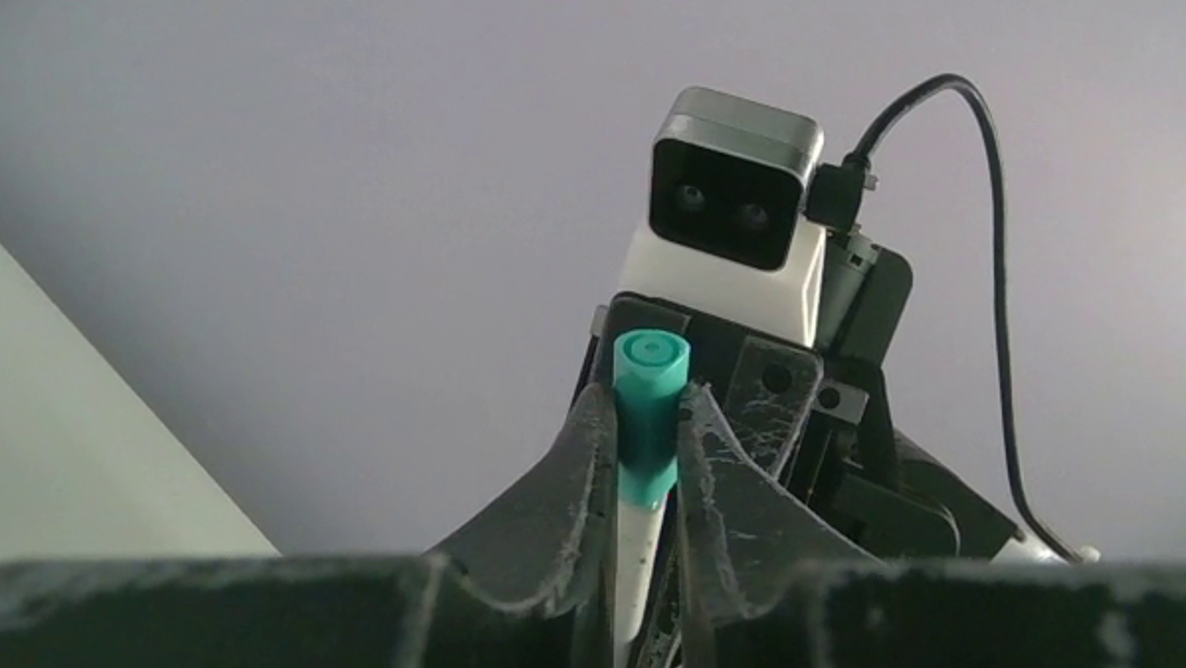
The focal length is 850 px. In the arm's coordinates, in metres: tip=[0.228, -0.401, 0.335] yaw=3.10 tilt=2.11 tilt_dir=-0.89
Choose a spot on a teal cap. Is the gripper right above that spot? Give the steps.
Teal cap: pixel (652, 353)
Going straight down, the gripper lands: below the picture
Offset right in the picture ≈ -0.007 m
Offset up in the picture ≈ -0.015 m (measured parallel to the ground, though from here the point appears above the landing spot)
Picture right, in the arm's axes = (cos(yaw), sin(yaw)) = (cos(3.10), sin(3.10)) = (-0.999, 0.042)
Picture up, in the arm's axes = (-sin(yaw), cos(yaw)) = (-0.042, -0.999)
Move = offset right × picture right + offset up × picture up = -0.007 × (-0.999, 0.042) + (-0.015) × (-0.042, -0.999) = (0.008, 0.015) m
Target = tip + move = (0.228, -0.401) + (0.008, 0.015) = (0.236, -0.386) m
Length of the move = √(0.008² + 0.015²) = 0.017 m
Lined up (within 0.02 m)? 0.017 < 0.02, so yes
